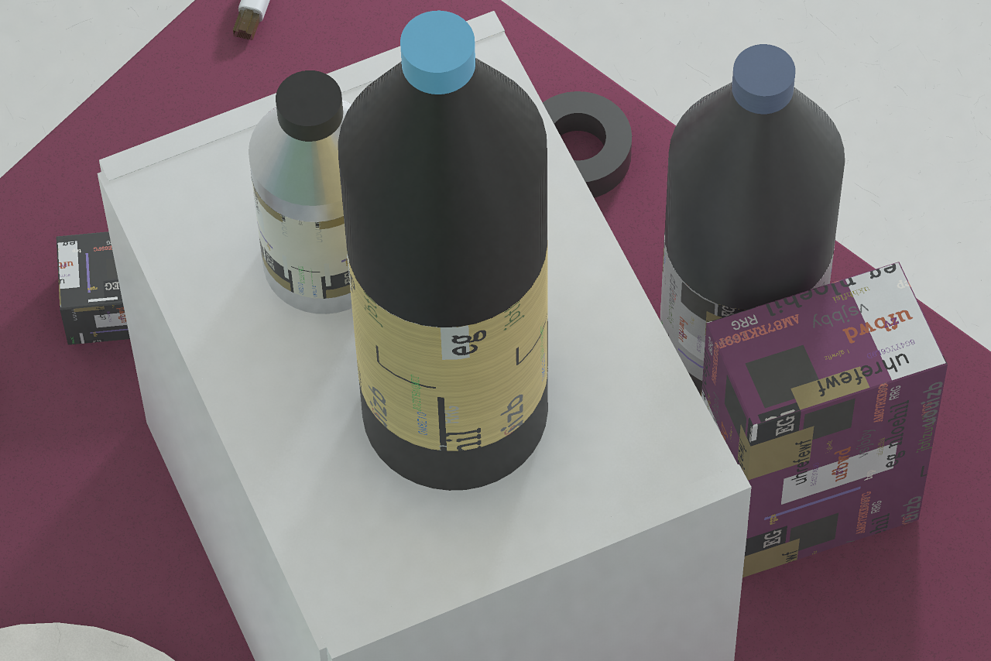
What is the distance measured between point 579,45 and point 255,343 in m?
1.54

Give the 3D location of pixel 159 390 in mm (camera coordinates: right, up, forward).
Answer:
(-173, -31, 1967)

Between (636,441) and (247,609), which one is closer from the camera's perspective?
(636,441)

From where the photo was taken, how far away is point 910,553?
204.8 centimetres

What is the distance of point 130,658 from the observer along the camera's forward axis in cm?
200.2

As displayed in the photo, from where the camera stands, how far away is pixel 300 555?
176.3 cm

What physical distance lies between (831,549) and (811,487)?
8.6 cm

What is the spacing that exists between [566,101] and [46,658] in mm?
442

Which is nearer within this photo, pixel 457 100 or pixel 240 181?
pixel 457 100

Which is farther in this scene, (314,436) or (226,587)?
(226,587)

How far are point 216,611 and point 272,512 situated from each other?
275 millimetres

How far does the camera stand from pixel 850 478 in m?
1.98

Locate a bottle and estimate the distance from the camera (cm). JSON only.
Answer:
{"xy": [447, 260], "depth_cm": 159.3}

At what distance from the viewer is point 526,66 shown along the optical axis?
2205 millimetres

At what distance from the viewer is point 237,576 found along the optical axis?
6.396 ft

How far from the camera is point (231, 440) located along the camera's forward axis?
179.3 cm

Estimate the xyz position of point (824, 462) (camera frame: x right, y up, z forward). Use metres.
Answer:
(0.169, -0.068, 1.953)

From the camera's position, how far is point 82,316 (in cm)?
209.2
